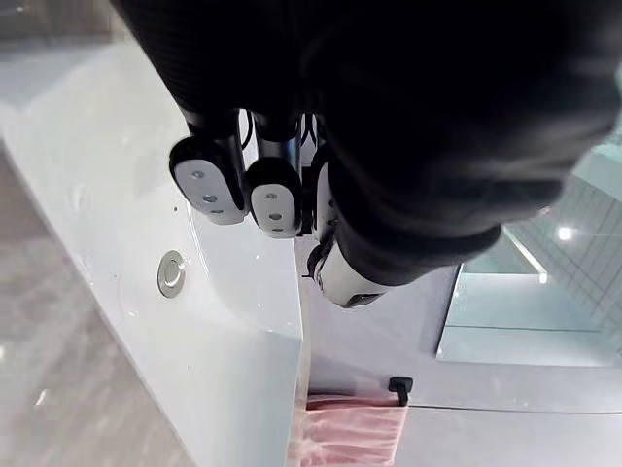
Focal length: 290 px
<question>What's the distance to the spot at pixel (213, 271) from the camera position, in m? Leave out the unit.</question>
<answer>0.374</answer>
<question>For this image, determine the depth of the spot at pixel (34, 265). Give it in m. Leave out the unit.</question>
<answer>0.154</answer>
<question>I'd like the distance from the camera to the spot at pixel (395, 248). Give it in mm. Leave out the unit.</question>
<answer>61</answer>
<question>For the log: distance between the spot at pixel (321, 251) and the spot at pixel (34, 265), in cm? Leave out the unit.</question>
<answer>16.0</answer>
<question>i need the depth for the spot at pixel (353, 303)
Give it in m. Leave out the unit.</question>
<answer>0.094</answer>
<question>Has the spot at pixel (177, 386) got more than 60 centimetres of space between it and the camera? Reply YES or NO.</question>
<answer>NO</answer>
